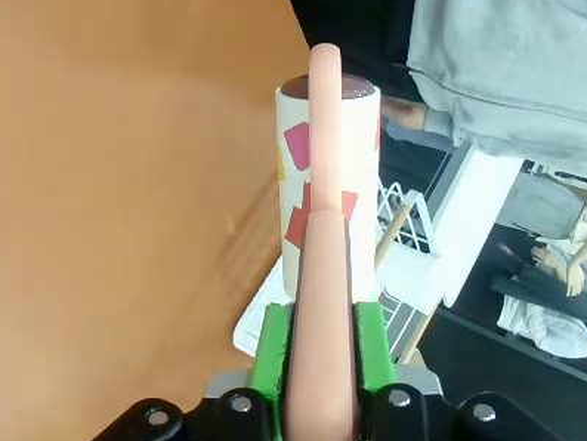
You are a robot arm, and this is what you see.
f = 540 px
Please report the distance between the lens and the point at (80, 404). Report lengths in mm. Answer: 524
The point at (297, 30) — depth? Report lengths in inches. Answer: 23.3
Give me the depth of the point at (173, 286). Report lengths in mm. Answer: 586
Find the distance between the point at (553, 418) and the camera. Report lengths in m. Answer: 4.113
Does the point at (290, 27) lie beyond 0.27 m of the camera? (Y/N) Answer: Y
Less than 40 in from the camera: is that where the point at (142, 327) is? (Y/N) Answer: Y
